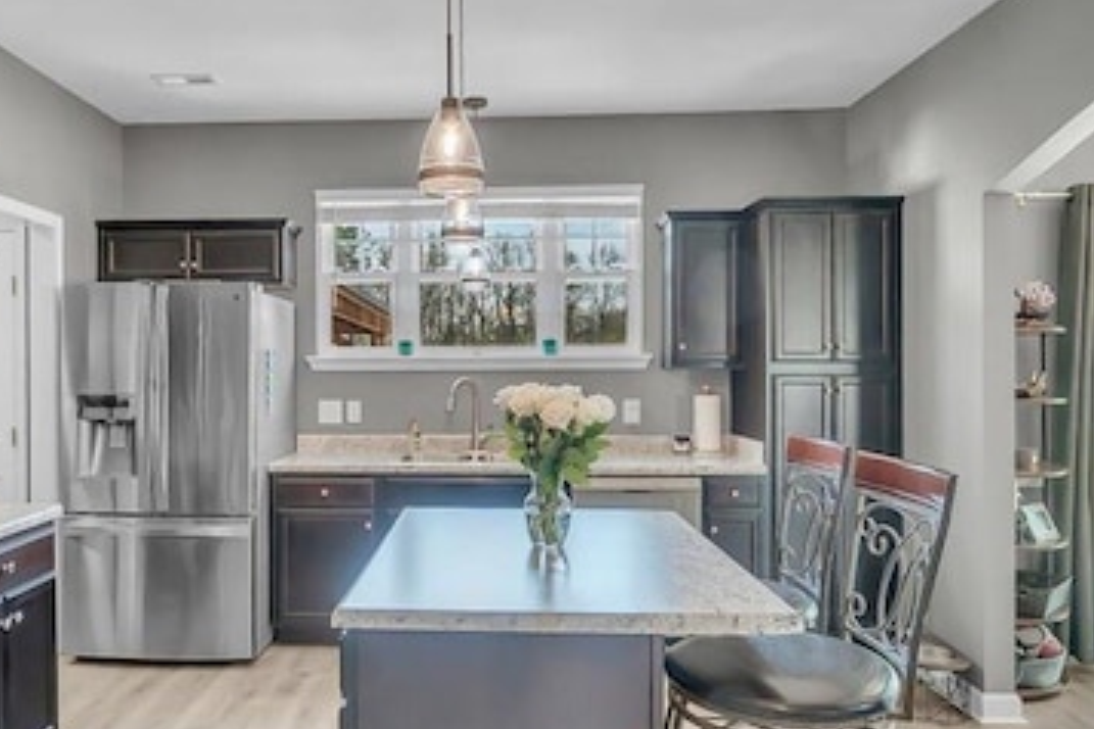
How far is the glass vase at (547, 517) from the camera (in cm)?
231.4
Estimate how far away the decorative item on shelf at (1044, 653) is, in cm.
387.3
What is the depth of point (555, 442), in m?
2.234
